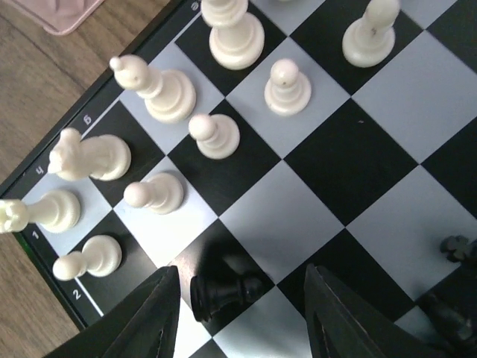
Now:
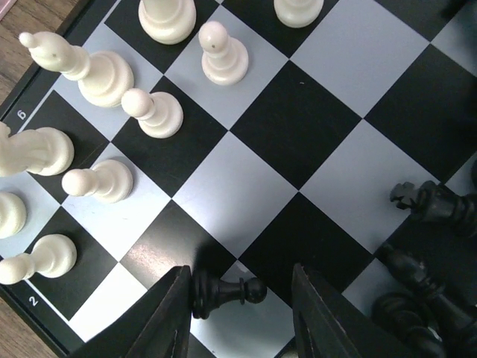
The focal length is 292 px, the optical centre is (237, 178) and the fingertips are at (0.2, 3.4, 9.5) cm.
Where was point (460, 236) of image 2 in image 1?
out of view
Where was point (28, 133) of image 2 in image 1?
[95, 140]
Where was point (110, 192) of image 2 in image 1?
[163, 204]
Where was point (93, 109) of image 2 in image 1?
[154, 123]
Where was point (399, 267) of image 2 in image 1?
[442, 320]
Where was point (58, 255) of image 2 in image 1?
[106, 256]
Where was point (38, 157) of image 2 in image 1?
[101, 164]
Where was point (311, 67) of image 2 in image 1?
[372, 107]
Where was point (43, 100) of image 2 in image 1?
[108, 108]
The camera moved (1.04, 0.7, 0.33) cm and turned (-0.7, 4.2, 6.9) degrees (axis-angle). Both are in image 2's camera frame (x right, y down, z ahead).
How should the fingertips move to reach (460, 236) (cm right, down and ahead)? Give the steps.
In image 1: out of view, so can't triangulate
Depth by eye: about 8.2 cm
Right of the camera = (x - centre x) * depth / focal length = (460 - 237) * 8.2 / 292 = 6.3 cm
Down from the camera = (y - centre y) * depth / focal length = (236 - 178) * 8.2 / 292 = 1.6 cm
From the fingertips = (right, down, depth) - fingertips = (6.3, 1.6, 8.2) - (0.2, 3.4, 9.5) = (6.1, -1.8, -1.3) cm
Between the fingers? no
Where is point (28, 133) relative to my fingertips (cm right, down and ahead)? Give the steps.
In image 1: (95, 140)
Lens distortion: small
With the camera's turn undone = (95, 140) rotated by (0.7, -4.2, -6.9) degrees = (63, 154)
Shift in x = 63 - 28 = 35 px
Pixels from centre = 63 - 237 = -174 px
Depth = (focal length * move right - pixels from centre * move ahead) / shift = (292 * 1.04 - (-174) * 0.33) / 35 = (303.68 - (-57.42)) / 35 = 361.1 / 35 = 10.3 cm
Right of the camera = (x - centre x) * depth / focal length = (28 - 237) * 10.3 / 292 = -7.4 cm
Down from the camera = (y - centre y) * depth / focal length = (133 - 178) * 10.3 / 292 = -1.6 cm
From the fingertips = (right, down, depth) - fingertips = (-7.4, -1.6, 10.3) - (0.2, 3.4, 9.5) = (-7.6, -5.0, 0.8) cm
Between the fingers? no
